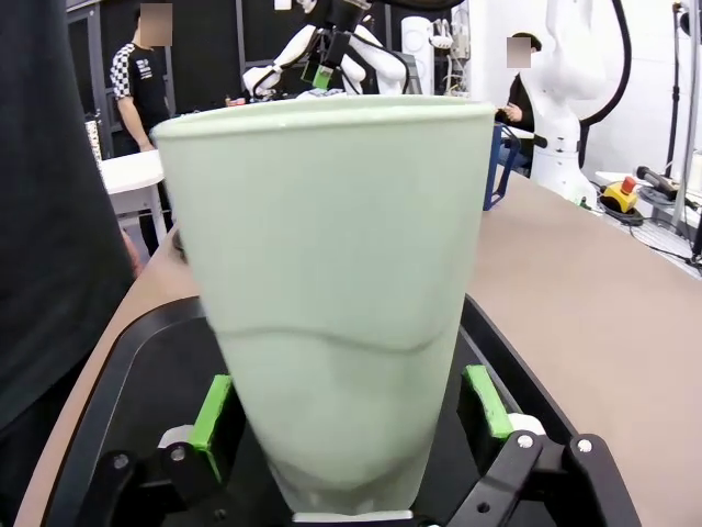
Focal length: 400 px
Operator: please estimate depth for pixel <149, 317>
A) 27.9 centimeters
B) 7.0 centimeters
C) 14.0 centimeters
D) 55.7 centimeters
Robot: A
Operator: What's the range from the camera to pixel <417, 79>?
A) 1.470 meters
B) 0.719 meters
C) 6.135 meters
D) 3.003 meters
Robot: D
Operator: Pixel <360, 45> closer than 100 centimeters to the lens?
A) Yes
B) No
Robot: B
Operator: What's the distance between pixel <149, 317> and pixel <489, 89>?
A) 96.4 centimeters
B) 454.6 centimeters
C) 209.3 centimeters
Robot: B
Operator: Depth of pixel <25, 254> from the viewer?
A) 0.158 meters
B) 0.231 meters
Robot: B
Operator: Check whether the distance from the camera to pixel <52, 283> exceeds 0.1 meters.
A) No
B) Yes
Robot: B
